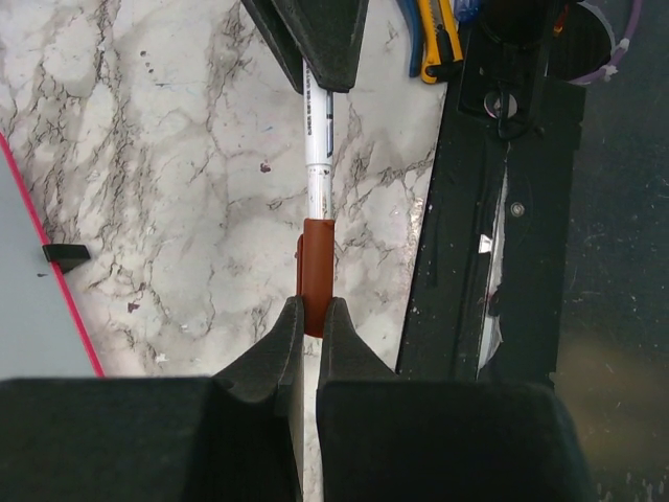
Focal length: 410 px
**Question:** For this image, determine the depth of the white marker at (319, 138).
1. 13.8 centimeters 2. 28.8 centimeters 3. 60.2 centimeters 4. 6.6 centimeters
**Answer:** 1

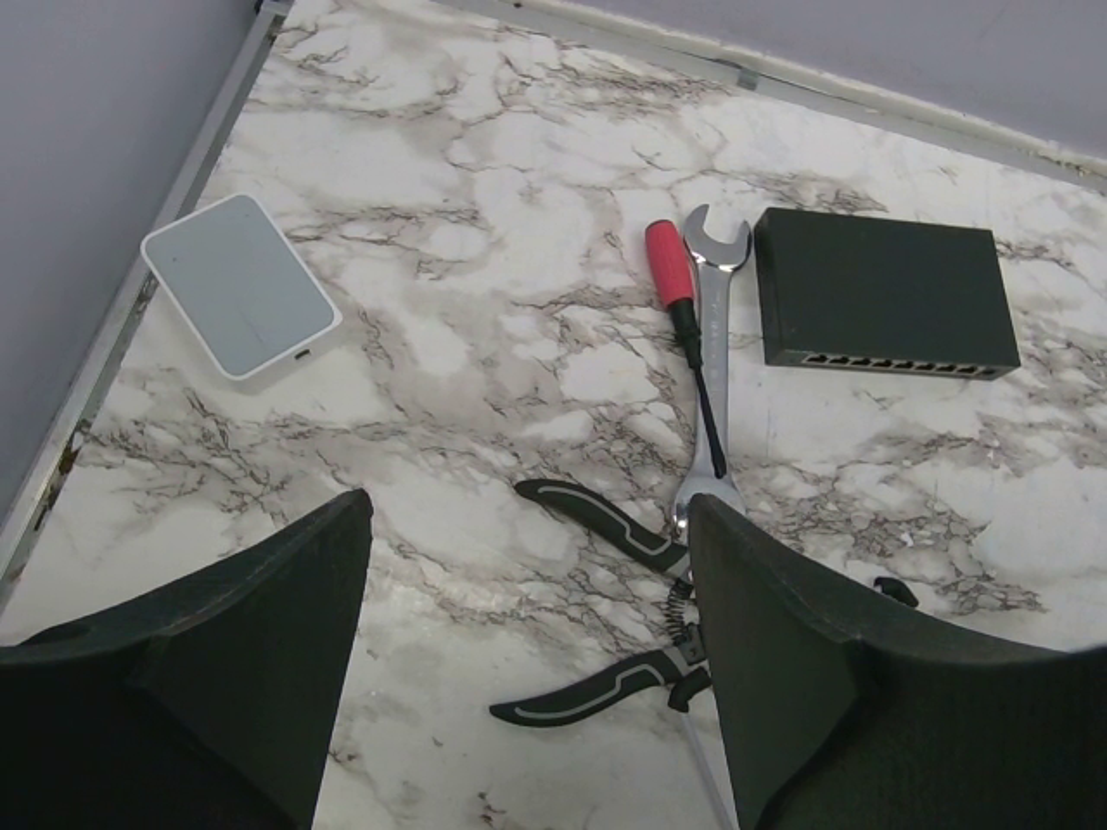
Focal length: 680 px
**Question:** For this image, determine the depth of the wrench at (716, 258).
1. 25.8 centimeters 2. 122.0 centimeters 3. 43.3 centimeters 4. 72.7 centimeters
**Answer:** 3

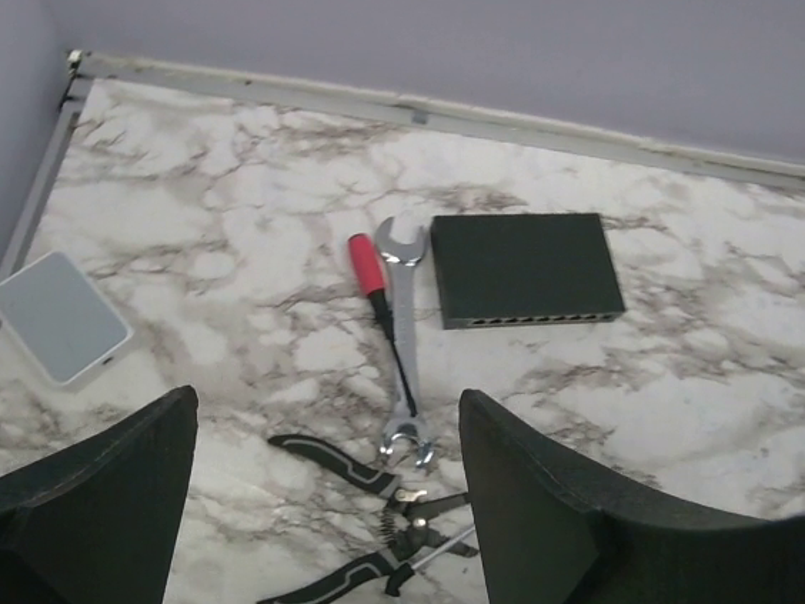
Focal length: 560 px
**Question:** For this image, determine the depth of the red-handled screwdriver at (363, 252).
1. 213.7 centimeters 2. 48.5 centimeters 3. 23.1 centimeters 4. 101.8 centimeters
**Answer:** 2

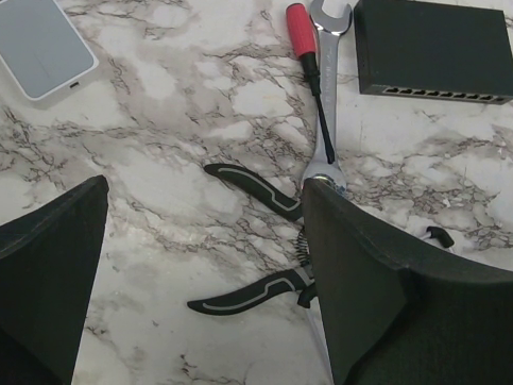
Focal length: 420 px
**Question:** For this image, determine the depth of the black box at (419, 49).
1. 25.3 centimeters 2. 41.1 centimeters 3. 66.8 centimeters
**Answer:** 2

